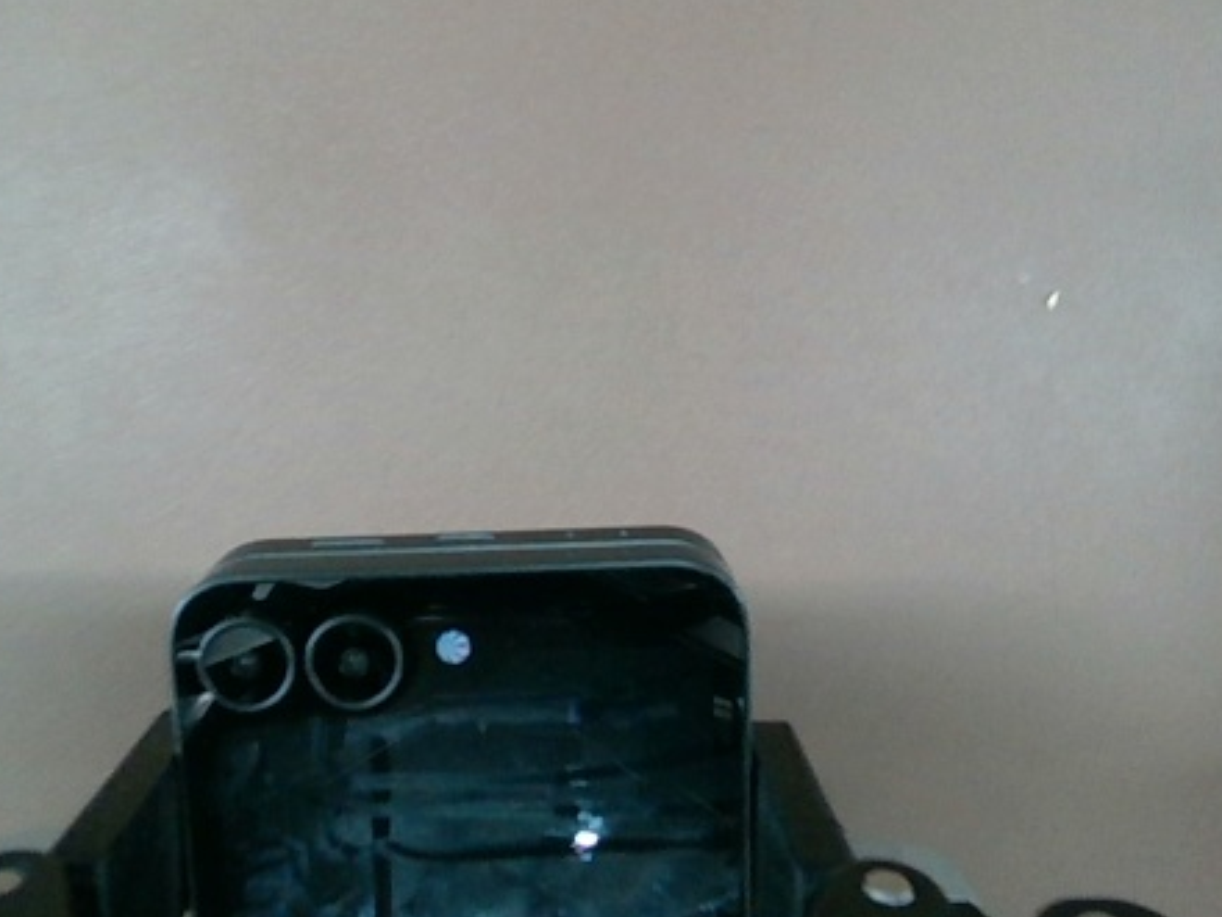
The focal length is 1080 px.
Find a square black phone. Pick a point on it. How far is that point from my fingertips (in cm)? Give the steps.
Where the fingertips would meet: at (477, 758), depth ≈ 16.4 cm
Square black phone: at (465, 748), depth ≈ 13.1 cm
Ahead = object depth - fingertip depth = 13.1 - 16.4 = -3.3 cm
Right of the fingertips ≈ 0.1 cm
Down from the fingertips ≈ -1.4 cm
Straight-line distance = sqrt(ahead^2 + right^2 + down^2) = sqrt((-3.3)^2 + 0.1^2 + (-1.4)^2) = 3.6 cm
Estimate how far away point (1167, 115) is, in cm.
27.5
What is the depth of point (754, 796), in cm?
13.6
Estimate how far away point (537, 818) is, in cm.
13.2
